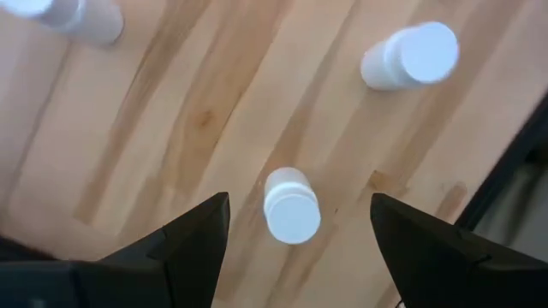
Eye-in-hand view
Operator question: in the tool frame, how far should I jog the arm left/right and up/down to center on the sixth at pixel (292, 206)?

It's 0.001 m to the right and 0.046 m down in the gripper's frame.

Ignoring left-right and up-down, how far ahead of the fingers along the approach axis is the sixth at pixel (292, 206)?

Estimated 0.078 m.

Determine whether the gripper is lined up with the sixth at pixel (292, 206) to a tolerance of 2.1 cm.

No.

